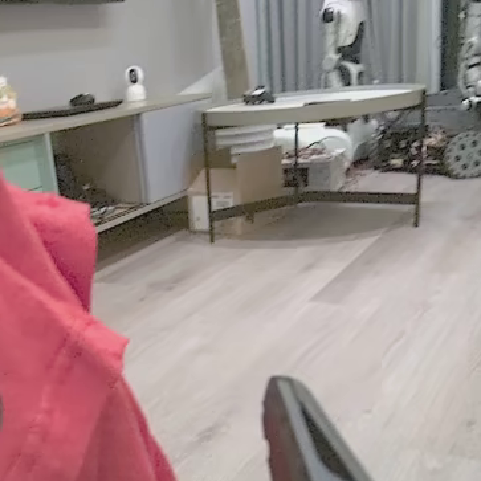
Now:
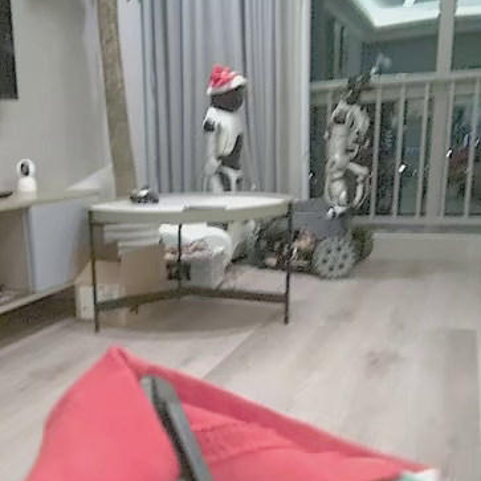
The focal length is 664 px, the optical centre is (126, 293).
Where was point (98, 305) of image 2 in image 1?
[213, 215]
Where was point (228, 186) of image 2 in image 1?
[348, 81]
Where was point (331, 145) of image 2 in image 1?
[468, 26]
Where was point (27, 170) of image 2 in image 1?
[135, 77]
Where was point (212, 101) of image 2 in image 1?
out of view
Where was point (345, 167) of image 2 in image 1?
out of view
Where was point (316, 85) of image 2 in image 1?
out of view
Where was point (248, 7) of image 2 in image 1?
out of view
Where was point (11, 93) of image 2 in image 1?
out of view
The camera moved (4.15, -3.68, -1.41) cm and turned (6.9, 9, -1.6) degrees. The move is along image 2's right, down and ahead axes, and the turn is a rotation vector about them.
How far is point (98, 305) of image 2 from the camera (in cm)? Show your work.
Match in image 1: (213, 215)
Lens distortion: small
With the camera's turn undone = (213, 215) rotated by (-6.9, -9, 1.6) degrees = (109, 297)
Parallax in x = 109 - 98 = 11 px
Pixels from centre = 109 - 126 = -17 px
Depth = (focal length * move right - pixels from centre * move ahead) / parallax = (664 * 4.15 - (-17) * (-1.41)) / 11 = (2755.6 - 23.97) / 11 = 2731.63 / 11 = 248.3 cm
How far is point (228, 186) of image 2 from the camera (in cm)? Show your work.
Match in image 1: (348, 81)
Lens distortion: small
With the camera's turn undone = (348, 81) rotated by (-6.9, -9, 1.6) degrees = (237, 177)
Parallax in x = 237 - 228 = 9 px, too small to triangulate
Depth ~ 358.7 cm
